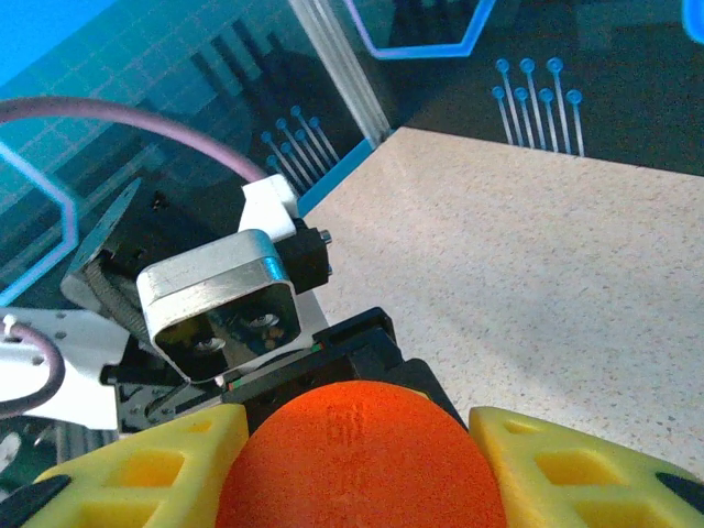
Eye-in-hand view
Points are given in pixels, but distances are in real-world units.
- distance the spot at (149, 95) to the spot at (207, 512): 719 mm.
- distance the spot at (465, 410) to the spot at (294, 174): 572 mm.
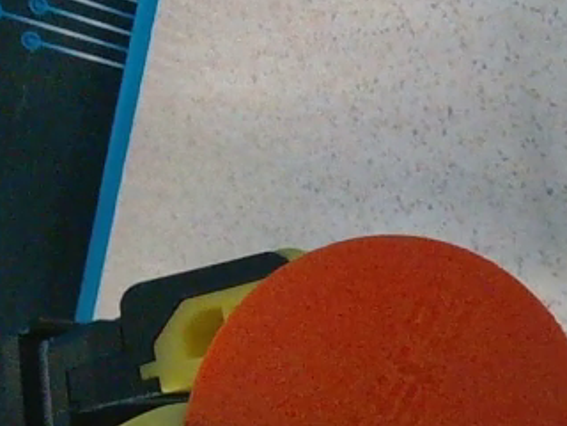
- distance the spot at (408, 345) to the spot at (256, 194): 435 mm.
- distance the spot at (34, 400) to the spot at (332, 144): 296 mm.
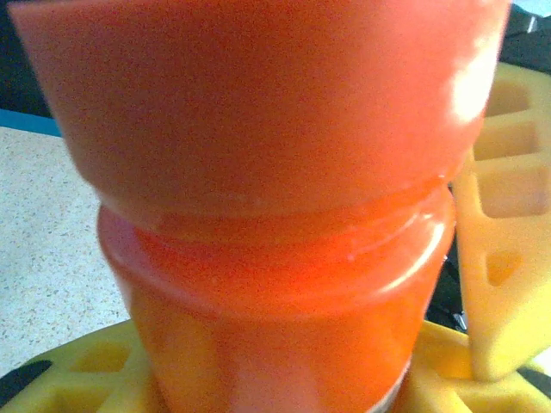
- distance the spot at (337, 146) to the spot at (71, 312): 393 mm.
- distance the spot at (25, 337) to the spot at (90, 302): 62 mm.
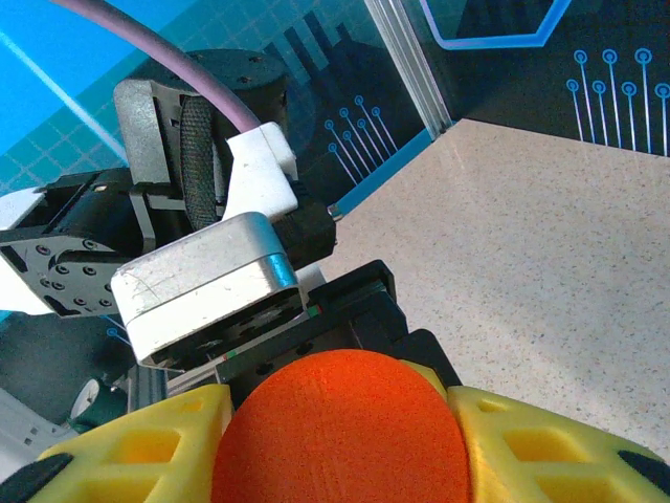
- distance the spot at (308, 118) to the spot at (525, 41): 368 mm.
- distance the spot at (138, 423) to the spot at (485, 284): 471 mm.
